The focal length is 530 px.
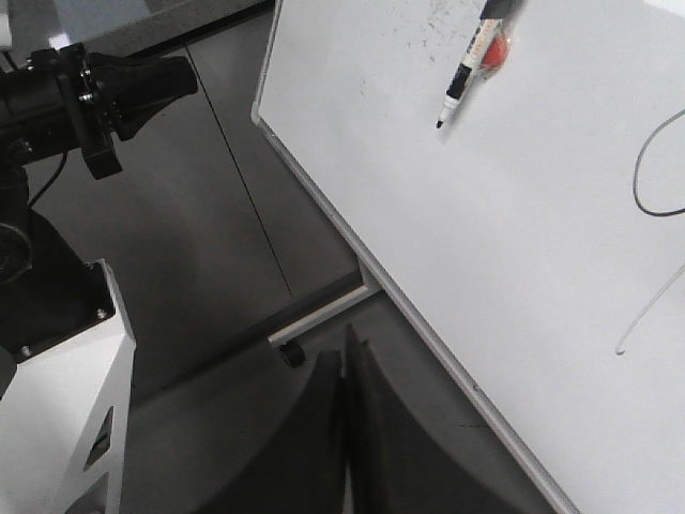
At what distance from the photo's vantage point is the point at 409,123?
0.533m

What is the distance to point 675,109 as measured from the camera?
0.321m

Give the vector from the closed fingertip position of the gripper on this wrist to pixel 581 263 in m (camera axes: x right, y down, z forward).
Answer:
(0.170, -0.018, 0.262)

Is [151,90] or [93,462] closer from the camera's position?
[151,90]

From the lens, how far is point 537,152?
0.406 m

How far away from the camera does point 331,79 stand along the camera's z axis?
0.656 meters

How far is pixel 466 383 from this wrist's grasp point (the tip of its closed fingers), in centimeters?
38.4

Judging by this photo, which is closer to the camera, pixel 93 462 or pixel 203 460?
pixel 93 462

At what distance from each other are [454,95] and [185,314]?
2.933ft

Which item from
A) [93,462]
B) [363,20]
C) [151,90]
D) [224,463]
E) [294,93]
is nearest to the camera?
[151,90]

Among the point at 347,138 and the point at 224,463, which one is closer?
the point at 347,138

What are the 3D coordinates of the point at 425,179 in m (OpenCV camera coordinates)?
(0.085, -0.064, 0.517)

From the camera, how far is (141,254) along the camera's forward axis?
3.337ft

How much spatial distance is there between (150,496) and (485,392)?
3.222 feet

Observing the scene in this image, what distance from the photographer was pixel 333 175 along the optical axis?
0.663 m

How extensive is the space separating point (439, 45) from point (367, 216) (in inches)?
7.82

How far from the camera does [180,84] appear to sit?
39.7 centimetres

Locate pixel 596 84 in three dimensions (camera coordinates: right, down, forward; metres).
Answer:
(0.176, -0.110, 0.364)

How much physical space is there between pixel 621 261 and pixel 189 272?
0.897 m

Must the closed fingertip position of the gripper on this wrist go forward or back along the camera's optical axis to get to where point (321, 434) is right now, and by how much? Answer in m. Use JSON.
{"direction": "back", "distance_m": 0.038}

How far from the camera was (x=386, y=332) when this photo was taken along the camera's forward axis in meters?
1.319

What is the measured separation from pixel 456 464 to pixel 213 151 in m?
0.926

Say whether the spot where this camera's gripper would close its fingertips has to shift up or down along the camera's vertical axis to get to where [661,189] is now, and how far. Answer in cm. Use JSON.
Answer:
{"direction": "up", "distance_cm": 6.6}

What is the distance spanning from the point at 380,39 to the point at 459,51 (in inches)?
4.89

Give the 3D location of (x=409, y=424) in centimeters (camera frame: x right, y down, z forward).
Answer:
(1.1, 2.7, 8.1)

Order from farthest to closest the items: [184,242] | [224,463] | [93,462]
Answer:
1. [224,463]
2. [184,242]
3. [93,462]

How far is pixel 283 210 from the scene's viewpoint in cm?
108.9
